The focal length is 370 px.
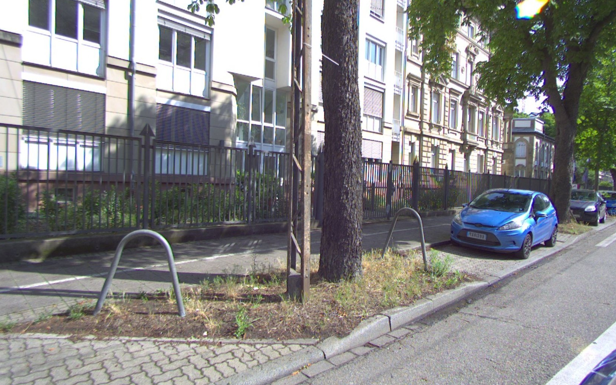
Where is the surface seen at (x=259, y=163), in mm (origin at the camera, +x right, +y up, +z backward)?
(-2220, 1279, -16924)

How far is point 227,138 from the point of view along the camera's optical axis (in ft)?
49.4

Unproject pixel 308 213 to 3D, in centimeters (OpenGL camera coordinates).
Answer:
(1, -23, -414)

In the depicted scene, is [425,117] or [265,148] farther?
[425,117]

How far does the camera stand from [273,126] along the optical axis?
17.5 metres

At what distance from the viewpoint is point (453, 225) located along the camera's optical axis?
9048 mm

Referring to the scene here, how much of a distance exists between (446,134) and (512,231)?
2208cm

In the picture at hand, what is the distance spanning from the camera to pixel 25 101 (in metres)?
10.4

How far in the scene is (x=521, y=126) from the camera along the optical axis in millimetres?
46223

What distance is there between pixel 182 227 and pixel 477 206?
6.96 metres

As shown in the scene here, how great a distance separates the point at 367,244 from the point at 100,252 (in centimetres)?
519

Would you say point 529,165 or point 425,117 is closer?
point 425,117

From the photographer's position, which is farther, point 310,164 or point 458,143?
point 458,143

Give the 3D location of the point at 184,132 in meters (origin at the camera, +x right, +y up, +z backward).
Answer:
(-4.62, 2.14, -13.81)

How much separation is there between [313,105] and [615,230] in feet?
50.6

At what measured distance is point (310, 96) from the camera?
4105 mm

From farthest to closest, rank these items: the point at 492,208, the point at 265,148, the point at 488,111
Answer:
the point at 488,111
the point at 265,148
the point at 492,208

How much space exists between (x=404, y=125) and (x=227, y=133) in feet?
44.6

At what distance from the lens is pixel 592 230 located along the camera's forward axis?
12.8m

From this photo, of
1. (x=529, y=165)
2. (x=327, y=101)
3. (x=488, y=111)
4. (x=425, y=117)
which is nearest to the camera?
(x=327, y=101)

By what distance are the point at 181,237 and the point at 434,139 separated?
23444 mm

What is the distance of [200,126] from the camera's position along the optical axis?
49.0 ft

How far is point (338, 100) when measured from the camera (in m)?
4.77
